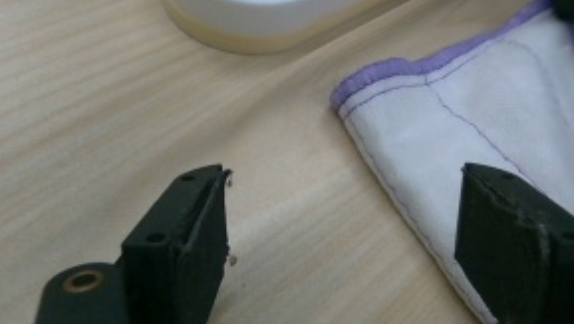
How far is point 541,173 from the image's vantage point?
14.6cm

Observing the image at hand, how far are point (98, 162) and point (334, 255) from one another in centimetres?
7.7

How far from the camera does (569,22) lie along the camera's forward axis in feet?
0.595

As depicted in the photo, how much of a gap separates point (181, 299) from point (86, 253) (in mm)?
63

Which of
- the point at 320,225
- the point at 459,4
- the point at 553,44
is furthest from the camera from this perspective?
the point at 459,4

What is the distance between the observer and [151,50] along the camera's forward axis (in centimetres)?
16.1

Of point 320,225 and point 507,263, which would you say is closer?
point 507,263

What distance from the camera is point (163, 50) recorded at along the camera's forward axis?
0.162m

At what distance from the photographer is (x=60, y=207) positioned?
0.409 feet

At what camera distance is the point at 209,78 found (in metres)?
0.159

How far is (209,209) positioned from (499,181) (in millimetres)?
58

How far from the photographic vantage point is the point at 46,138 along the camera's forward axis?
0.444ft

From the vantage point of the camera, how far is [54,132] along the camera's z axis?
0.137m

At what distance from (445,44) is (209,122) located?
0.377 feet

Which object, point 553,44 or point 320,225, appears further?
point 553,44

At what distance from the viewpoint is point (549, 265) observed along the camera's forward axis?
0.216ft

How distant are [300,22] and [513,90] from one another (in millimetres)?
87

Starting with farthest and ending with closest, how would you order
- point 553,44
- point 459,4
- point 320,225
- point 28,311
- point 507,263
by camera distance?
point 459,4
point 553,44
point 320,225
point 28,311
point 507,263

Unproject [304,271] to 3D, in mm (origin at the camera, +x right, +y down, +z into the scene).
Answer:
(5, 32, 127)

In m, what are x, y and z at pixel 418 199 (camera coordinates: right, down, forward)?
(0.043, 0.012, 0.140)

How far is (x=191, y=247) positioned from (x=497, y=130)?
12.8cm

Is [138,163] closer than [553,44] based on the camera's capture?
Yes

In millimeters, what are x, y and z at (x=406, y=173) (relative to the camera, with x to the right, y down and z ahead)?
(40, 4, 143)
